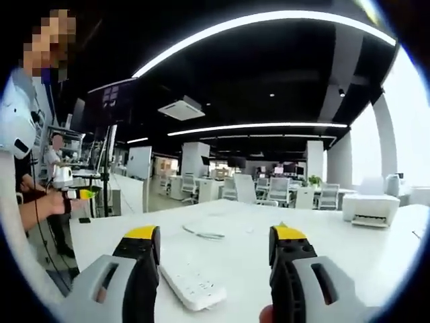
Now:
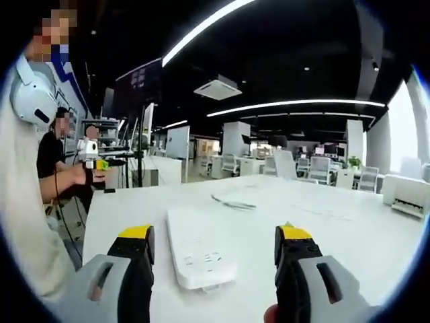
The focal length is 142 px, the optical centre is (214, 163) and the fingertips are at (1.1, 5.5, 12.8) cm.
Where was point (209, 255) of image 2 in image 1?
[203, 283]
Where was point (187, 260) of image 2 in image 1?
[189, 289]
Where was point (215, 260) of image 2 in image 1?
[209, 287]
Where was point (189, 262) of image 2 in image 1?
[190, 291]
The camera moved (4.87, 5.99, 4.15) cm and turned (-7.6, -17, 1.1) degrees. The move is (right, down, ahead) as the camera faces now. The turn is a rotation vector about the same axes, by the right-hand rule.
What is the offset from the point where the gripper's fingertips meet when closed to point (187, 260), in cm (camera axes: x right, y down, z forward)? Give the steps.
In image 1: (189, 289)
Lens distortion: too large to triangulate
Estimated depth ~ 14.3 cm
Right of the camera ~ -3.3 cm
Down from the camera ~ 11.8 cm
Offset = (right, down, depth) - fingertips = (-3.3, 11.8, 14.3) - (1.1, 5.5, 12.8) = (-4.4, 6.3, 1.5) cm
Between the fingers? no
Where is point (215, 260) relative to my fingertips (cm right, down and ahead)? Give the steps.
In image 1: (209, 287)
Lens distortion: noticeable, but triangulation still works here
Corrected for the turn = (209, 287) rotated by (7.6, 17, -1.1) degrees = (253, 260)
Parallax in x = 253 - 215 = 38 px
Pixels from centre = 253 - 214 = 39 px
Depth = (focal length * move right - pixels from centre * move ahead) / parallax = (142 * 4.87 - 39 * 4.15) / 38 = (691.54 - 161.85) / 38 = 529.69 / 38 = 13.9 cm
Right of the camera ~ 0.1 cm
Down from the camera ~ 11.4 cm
Offset = (right, down, depth) - fingertips = (0.1, 11.4, 13.9) - (1.1, 5.5, 12.8) = (-1.0, 5.9, 1.1) cm
Between the fingers? no
